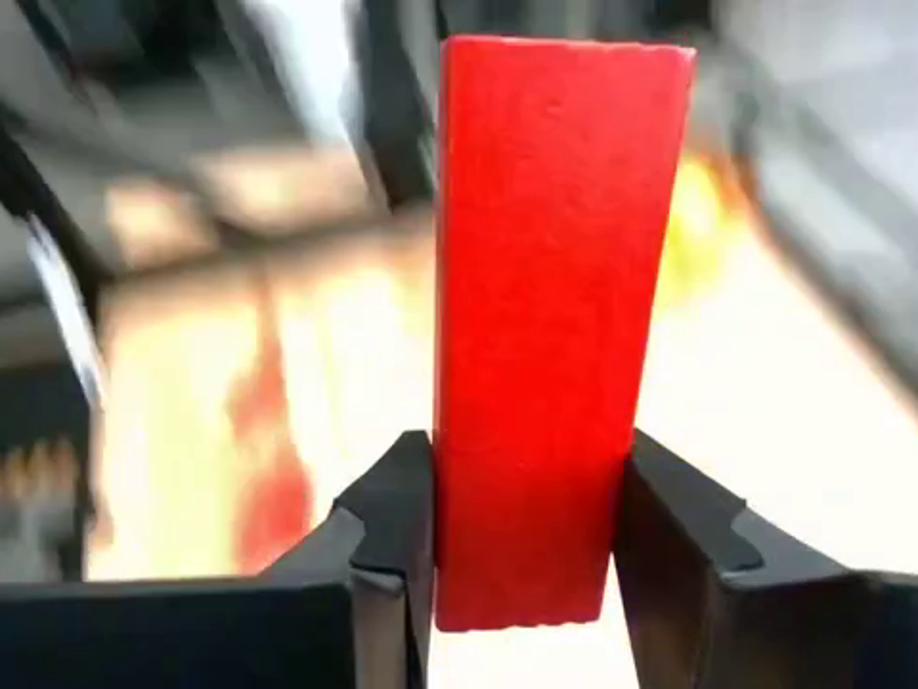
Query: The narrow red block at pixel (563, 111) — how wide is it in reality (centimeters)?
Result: 2.9 cm
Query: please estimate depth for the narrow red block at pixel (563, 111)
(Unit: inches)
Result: About 3.0 in from the camera.
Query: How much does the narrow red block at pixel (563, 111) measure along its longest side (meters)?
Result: Estimated 0.085 m.
